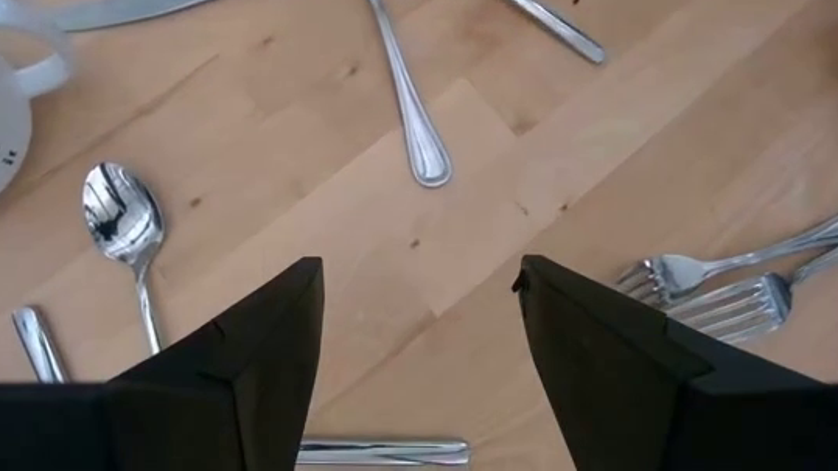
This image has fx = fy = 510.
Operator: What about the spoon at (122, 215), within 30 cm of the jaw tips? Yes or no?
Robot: yes
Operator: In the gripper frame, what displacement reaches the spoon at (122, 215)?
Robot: left by 13.6 cm, then down by 3.9 cm, then forward by 13.5 cm
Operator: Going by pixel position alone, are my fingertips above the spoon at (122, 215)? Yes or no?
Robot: no
